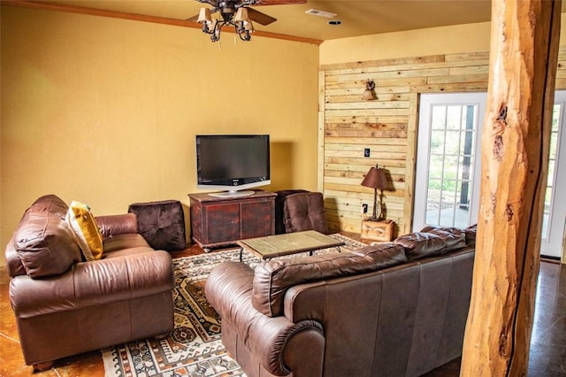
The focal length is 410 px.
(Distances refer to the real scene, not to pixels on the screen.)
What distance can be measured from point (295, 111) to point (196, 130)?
1.50m

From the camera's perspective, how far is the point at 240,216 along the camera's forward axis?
16.0ft

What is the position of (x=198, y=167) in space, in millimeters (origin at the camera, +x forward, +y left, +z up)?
(4875, 1013, 249)

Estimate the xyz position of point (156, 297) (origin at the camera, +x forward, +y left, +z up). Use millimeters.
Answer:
(2729, 852, -733)

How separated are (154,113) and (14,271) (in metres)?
2.80

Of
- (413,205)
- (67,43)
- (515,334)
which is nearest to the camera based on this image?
(515,334)

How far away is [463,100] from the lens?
4992 mm

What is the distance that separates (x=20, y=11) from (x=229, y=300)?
12.3ft

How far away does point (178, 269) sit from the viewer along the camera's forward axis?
13.7 feet

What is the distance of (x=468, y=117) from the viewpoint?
5.00 m

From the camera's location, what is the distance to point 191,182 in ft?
16.9

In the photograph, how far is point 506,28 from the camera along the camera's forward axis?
1.44 metres

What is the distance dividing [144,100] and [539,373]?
14.6 ft

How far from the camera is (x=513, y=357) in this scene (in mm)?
1546

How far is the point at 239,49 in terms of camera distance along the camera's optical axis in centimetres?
527

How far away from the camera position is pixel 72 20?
427 cm

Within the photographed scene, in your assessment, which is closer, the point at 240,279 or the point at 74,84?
the point at 240,279

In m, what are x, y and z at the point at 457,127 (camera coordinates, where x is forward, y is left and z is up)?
(5.07, -2.18, 0.76)

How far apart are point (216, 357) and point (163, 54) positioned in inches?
140

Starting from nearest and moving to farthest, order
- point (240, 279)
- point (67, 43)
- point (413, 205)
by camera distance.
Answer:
1. point (240, 279)
2. point (67, 43)
3. point (413, 205)

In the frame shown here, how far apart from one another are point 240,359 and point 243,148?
10.0 ft

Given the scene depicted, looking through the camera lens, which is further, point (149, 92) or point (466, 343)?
point (149, 92)

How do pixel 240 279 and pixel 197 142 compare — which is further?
pixel 197 142
